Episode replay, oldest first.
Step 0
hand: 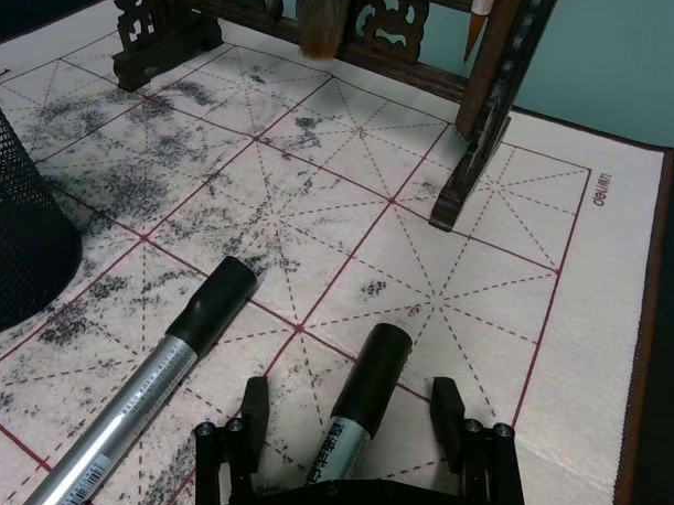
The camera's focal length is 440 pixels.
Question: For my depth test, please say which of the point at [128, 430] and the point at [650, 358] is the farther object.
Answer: point at [650, 358]

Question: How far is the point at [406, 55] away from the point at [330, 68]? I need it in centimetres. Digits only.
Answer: 12.0

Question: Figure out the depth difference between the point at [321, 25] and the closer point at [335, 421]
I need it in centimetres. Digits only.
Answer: 6.6

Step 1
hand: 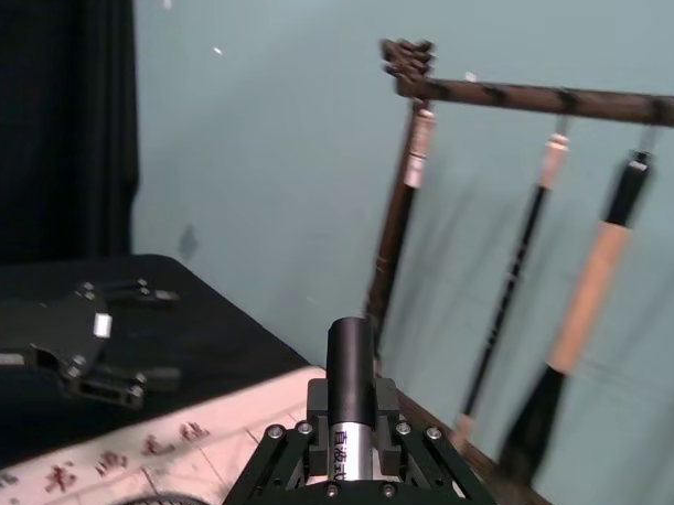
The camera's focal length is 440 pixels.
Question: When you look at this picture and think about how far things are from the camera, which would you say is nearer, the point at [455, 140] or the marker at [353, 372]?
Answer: marker at [353, 372]

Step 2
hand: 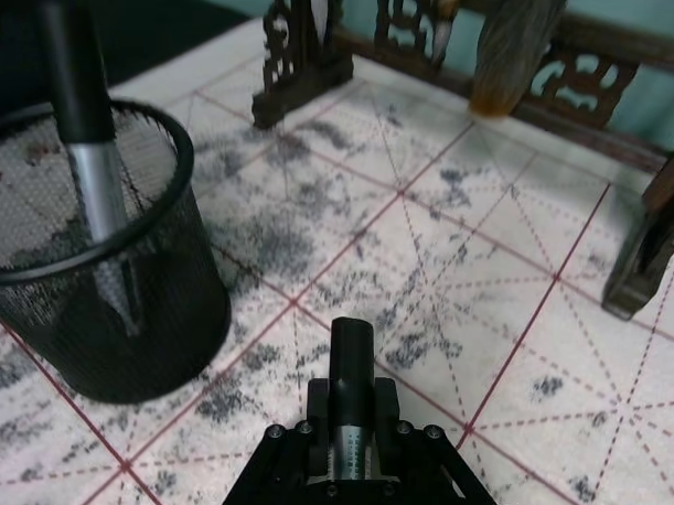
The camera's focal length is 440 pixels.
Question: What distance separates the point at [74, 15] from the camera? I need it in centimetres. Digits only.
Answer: 11.8

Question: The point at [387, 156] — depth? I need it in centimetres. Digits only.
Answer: 29.4

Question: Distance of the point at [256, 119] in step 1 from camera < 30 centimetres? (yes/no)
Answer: No

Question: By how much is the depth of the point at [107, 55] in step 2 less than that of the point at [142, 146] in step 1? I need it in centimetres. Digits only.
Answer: 46.8

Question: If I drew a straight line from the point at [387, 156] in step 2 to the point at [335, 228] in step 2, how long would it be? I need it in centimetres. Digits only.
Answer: 7.5

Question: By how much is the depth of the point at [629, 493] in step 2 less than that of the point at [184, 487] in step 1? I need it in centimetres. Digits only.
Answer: 17.3

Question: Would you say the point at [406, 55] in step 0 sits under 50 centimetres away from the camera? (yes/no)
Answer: Yes

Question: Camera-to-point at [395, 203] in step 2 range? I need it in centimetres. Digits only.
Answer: 26.6

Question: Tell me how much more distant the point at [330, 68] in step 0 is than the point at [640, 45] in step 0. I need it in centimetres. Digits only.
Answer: 6.8

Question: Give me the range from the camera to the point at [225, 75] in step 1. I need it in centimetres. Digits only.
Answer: 63.2

